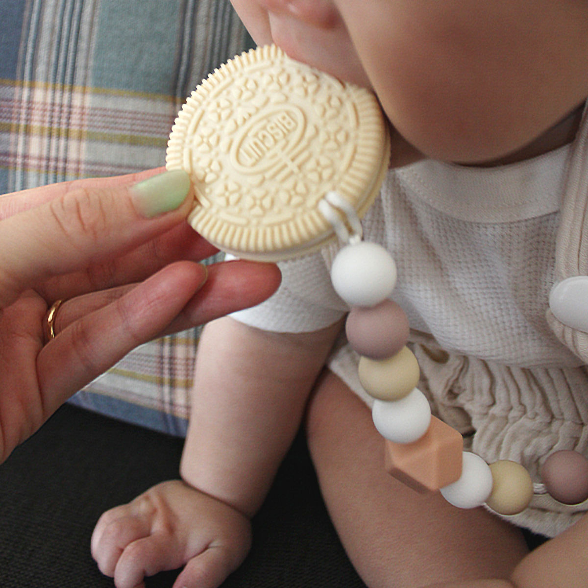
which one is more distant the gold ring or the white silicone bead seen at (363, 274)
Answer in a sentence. Given the gold ring and the white silicone bead seen at (363, 274), the farther one from the lens is the gold ring.
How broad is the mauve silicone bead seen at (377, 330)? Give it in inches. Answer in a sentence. The real-world width of the mauve silicone bead seen at (377, 330) is close to 0.5 in.
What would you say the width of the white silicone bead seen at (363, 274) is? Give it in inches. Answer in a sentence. From the image, the width of the white silicone bead seen at (363, 274) is estimated at 0.6 in.
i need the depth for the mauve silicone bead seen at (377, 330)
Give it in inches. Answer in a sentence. From where the picture was taken, the mauve silicone bead seen at (377, 330) is about 7.7 in away.
